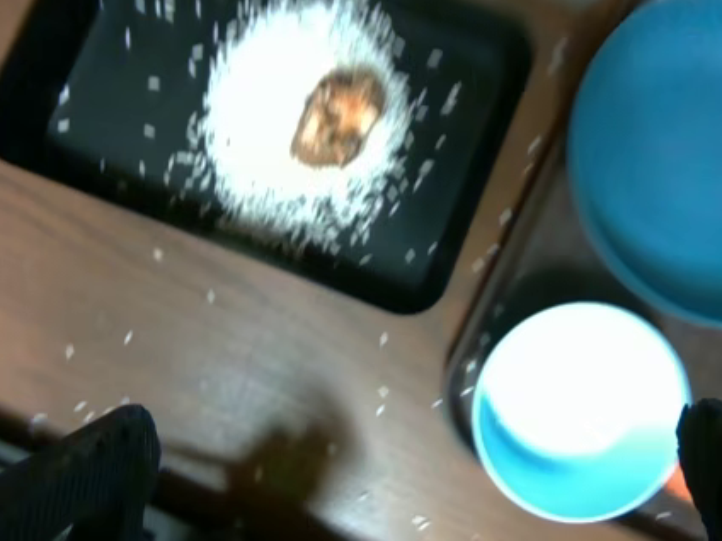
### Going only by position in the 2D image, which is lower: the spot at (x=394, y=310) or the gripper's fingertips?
the gripper's fingertips

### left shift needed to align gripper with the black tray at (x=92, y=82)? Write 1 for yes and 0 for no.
1

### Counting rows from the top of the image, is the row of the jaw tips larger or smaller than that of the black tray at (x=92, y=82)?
larger

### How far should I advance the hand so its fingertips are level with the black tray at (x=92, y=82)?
273 mm

